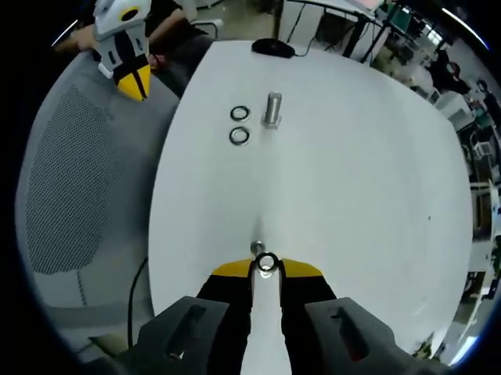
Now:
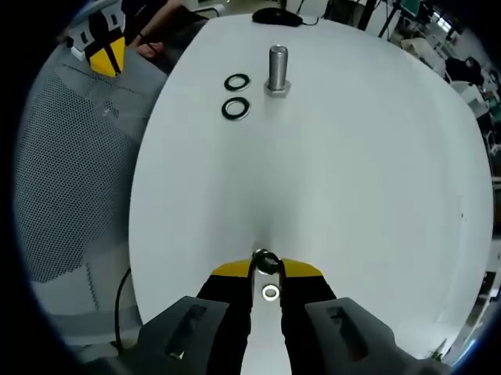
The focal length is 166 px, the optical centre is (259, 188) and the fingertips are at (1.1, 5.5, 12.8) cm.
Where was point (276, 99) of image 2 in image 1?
[270, 130]
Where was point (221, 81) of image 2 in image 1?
[228, 112]
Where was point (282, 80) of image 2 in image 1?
[276, 116]
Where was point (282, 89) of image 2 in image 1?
[275, 122]
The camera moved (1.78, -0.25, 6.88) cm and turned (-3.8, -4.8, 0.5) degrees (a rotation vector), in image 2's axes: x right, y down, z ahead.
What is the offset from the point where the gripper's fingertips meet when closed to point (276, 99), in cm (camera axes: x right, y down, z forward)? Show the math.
Match in image 1: (270, 130)
Lens distortion: too large to triangulate
Depth ≈ 18.6 cm
Right of the camera ≈ 2.1 cm
Down from the camera ≈ -11.1 cm
Offset = (right, down, depth) − fingertips = (2.1, -11.1, 18.6) − (1.1, 5.5, 12.8) = (1.0, -16.6, 5.8) cm
If I closed now, would that point be between the fingertips? no
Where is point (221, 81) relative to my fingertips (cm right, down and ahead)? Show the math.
Match in image 1: (228, 112)
Lens distortion: too large to triangulate
Depth ≈ 19.7 cm
Right of the camera ≈ -5.4 cm
Down from the camera ≈ -15.2 cm
Offset = (right, down, depth) − fingertips = (-5.4, -15.2, 19.7) − (1.1, 5.5, 12.8) = (-6.5, -20.7, 6.9) cm
If I closed now, would that point be between the fingertips? no
